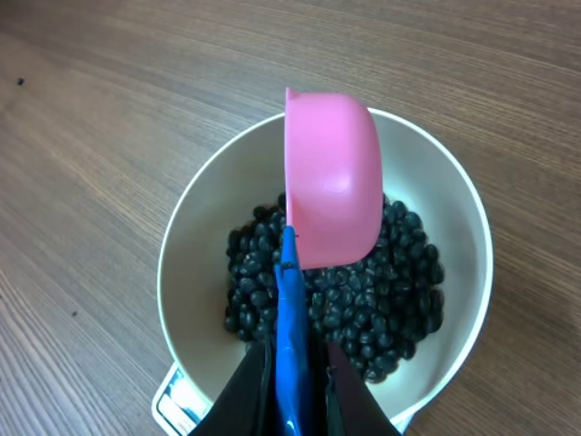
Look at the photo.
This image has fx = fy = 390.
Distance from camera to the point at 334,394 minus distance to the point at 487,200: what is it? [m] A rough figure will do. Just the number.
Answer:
-0.20
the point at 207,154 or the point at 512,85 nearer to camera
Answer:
point at 512,85
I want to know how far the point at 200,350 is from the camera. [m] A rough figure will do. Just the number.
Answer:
0.21
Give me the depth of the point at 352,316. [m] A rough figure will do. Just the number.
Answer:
0.23
